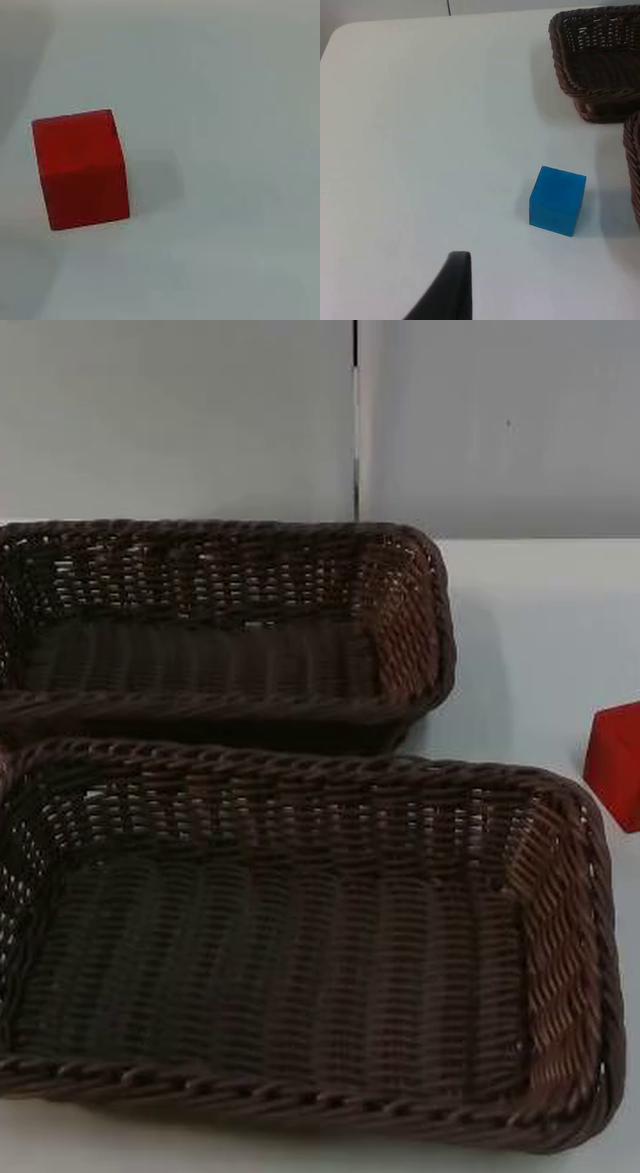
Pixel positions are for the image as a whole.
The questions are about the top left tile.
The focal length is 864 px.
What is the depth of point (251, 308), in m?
0.485
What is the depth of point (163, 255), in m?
0.512
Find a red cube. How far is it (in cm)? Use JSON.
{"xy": [83, 168], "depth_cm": 49.5}
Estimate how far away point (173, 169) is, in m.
0.560
